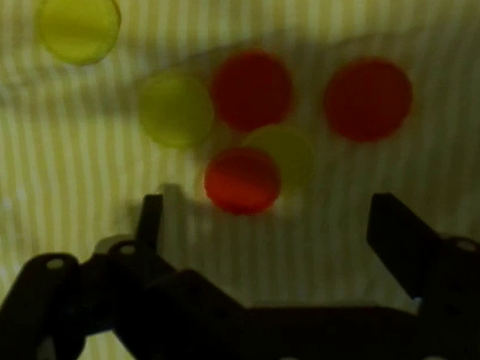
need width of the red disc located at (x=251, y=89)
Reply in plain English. The real-world width of the red disc located at (x=251, y=89) is close to 32 millimetres.
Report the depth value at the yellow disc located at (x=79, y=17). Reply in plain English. The distance between the camera and the yellow disc located at (x=79, y=17) comes out to 162 millimetres.
